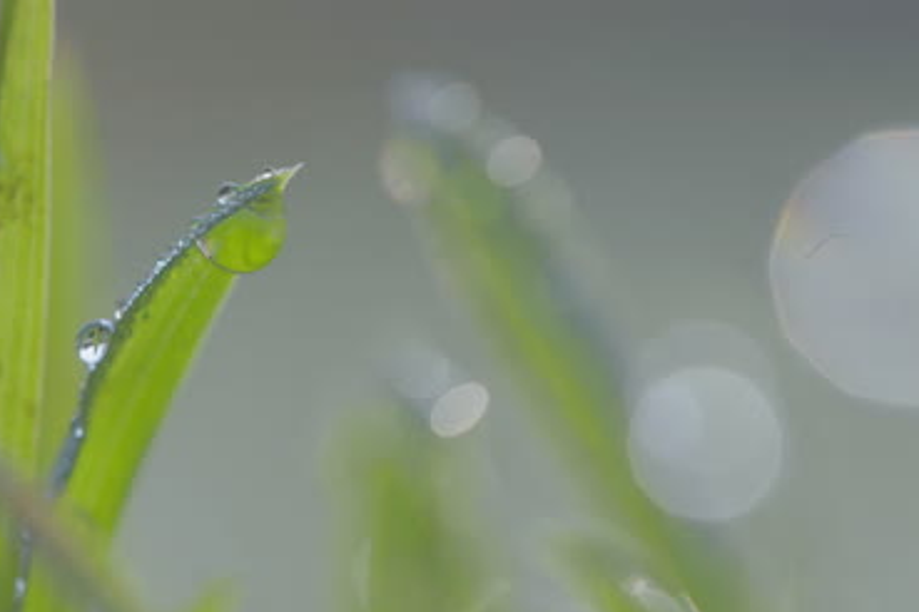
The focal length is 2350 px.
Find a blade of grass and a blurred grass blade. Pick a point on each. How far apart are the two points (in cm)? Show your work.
Blade of grass: pixel (160, 347), depth ≈ 12.4 cm
Blurred grass blade: pixel (521, 294), depth ≈ 14.7 cm
Gap across the image ≈ 2.1 cm
Depth gap = 14.7 − 12.4 = 2.3 cm
Straight-line distance = √(gap across the image² + depth gap²) = √(2.1² + 2.3²) = 3.1 cm
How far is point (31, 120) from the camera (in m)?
0.13
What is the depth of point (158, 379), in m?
0.12
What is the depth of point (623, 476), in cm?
13.9
